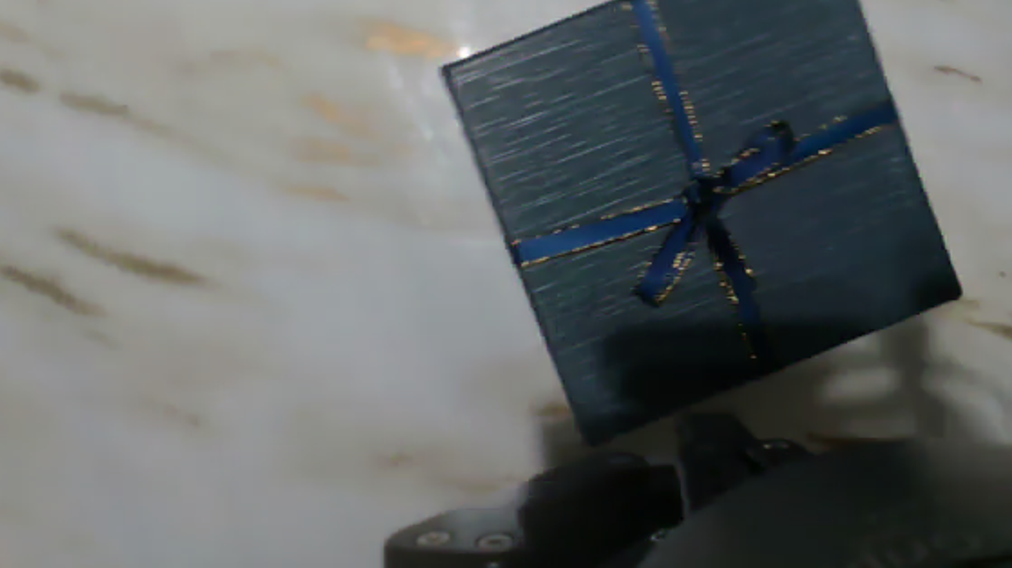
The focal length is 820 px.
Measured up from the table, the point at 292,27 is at 0.0 cm.
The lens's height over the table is 34.1 cm.
